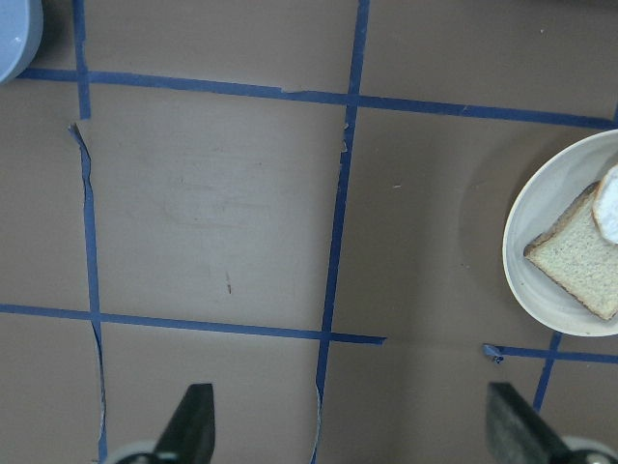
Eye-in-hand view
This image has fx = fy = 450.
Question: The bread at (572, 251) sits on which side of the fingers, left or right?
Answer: Confirmed: right.

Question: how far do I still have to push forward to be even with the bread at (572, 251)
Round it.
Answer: About 26 centimeters along the axis.

